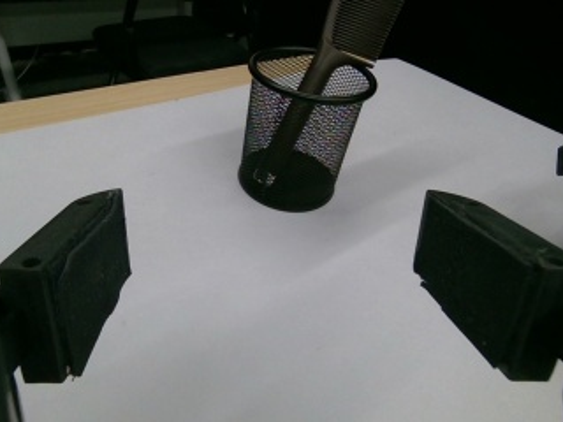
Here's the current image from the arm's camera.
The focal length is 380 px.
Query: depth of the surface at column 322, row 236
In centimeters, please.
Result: 29.1cm
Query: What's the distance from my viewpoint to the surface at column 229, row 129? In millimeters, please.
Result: 383mm
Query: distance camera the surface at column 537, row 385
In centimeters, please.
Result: 23.1cm
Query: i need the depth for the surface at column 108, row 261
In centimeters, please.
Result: 8.6cm
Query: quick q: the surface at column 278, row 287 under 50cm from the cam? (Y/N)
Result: Y
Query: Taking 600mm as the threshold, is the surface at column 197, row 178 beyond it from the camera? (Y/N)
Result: N
